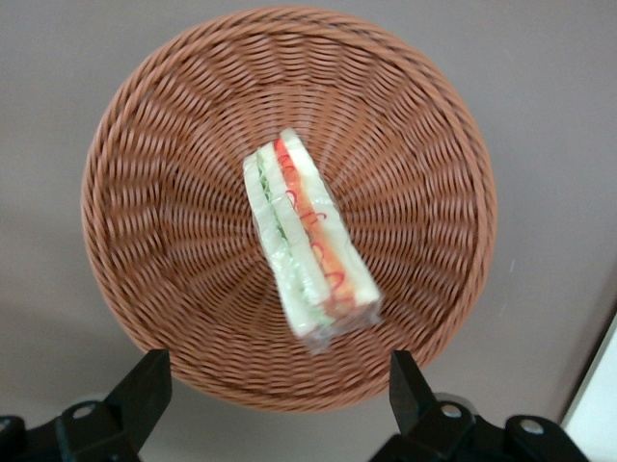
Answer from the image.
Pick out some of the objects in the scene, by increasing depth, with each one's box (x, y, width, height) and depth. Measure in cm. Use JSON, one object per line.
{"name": "wrapped sandwich", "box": [243, 129, 138, 223], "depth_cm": 19.6}
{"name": "brown wicker basket", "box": [83, 8, 413, 403], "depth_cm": 31.4}

